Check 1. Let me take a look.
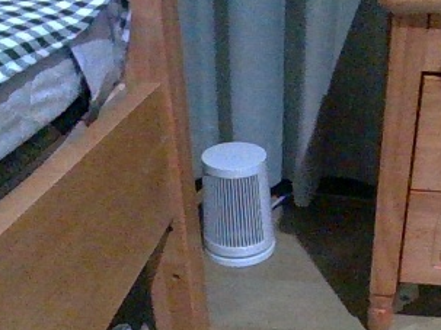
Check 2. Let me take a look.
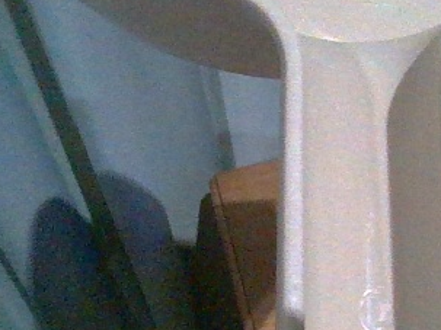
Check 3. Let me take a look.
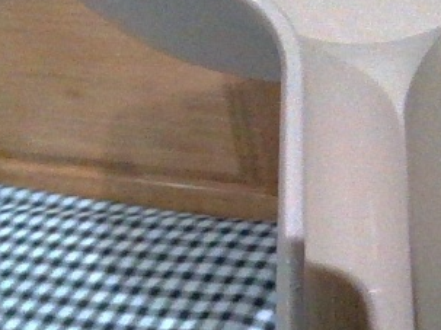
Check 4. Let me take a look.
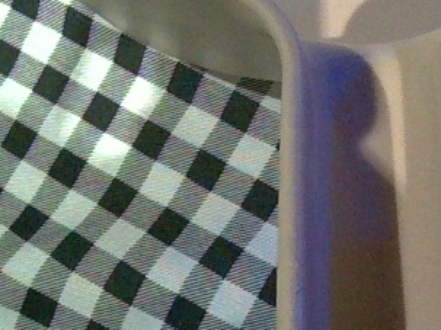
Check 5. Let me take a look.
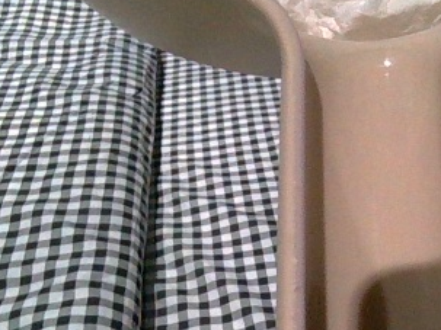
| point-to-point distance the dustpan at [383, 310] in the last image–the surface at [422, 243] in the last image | 1.2 centimetres |
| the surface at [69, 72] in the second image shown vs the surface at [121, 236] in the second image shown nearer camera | the surface at [69, 72] in the second image shown |
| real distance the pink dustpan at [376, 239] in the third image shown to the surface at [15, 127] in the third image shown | 72.4 centimetres |
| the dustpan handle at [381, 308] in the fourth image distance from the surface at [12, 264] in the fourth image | 13.0 centimetres |
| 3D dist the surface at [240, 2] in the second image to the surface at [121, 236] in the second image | 62.2 centimetres |
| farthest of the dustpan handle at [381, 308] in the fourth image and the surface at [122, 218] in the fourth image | the surface at [122, 218] in the fourth image |
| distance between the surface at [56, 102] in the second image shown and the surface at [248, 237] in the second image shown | 26.7 centimetres |
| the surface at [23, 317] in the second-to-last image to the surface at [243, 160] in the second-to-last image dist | 8.1 centimetres |
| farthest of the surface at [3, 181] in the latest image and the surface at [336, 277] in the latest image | the surface at [3, 181] in the latest image |
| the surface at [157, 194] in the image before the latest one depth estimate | 17.9 centimetres |
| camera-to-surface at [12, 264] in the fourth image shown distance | 18.4 centimetres |
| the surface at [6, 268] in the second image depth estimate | 82.6 centimetres |
